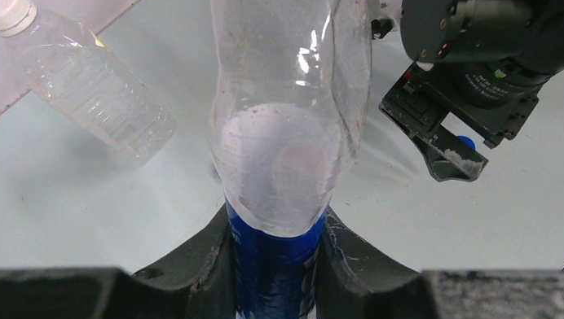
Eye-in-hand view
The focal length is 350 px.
estimated depth of the surface at (495, 229) (cm)	35.4
lens-to-surface at (59, 264) distance (cm)	44.7
3D distance between the surface at (202, 45) and the surface at (59, 264) (cm)	36.3
the surface at (99, 55) z distance from camera (cm)	34.7
farther target (the surface at (170, 101), the surface at (316, 294))	surface at (170, 101)
3D dist the surface at (99, 55) to the surface at (316, 294) (cm)	33.6
